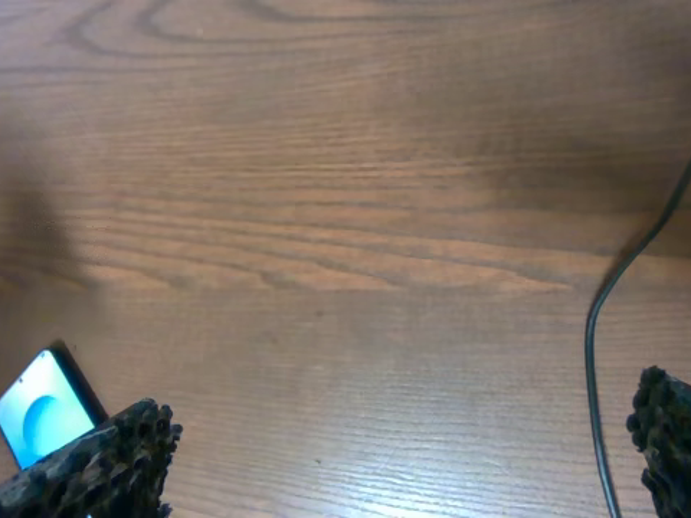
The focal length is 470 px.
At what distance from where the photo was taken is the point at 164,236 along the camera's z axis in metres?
0.382

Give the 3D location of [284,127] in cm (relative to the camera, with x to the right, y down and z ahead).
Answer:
(-4.6, -10.1, 36.3)

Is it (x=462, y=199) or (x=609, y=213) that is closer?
(x=609, y=213)

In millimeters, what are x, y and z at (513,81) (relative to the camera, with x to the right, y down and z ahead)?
(114, -121, 307)

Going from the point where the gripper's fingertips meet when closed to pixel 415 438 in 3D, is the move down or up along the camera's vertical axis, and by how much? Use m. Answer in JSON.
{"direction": "down", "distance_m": 0.075}

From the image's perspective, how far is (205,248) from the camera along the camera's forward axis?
0.366 meters

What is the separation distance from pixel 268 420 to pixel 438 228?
17.3 centimetres

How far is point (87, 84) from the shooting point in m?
0.449

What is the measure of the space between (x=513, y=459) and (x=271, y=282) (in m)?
0.195

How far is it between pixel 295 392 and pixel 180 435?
3.59 inches

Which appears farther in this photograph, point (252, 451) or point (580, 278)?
point (252, 451)

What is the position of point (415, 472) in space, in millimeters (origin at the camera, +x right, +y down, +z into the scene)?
(43, 129, 280)

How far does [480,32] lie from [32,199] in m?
0.410

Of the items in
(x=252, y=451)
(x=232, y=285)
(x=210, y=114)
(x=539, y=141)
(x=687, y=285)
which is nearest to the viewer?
(x=687, y=285)

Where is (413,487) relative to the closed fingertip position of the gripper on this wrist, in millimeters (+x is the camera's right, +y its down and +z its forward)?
(34, 103, 184)

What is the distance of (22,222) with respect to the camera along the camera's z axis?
0.440 m

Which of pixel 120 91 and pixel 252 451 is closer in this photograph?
pixel 252 451

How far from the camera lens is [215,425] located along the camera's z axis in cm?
33.3

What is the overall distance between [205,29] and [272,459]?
35.4 centimetres

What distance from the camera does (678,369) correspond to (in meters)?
0.242

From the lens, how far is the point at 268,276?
342mm

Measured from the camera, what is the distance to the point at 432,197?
31.1 centimetres

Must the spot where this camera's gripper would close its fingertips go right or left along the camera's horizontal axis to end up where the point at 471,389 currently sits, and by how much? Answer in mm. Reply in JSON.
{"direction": "right", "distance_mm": 69}

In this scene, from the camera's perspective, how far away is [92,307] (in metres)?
0.392

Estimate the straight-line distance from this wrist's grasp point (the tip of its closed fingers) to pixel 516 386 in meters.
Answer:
0.203

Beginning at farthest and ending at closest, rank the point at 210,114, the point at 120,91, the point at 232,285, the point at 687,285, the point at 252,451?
1. the point at 120,91
2. the point at 210,114
3. the point at 232,285
4. the point at 252,451
5. the point at 687,285

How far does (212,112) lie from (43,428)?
0.278 meters
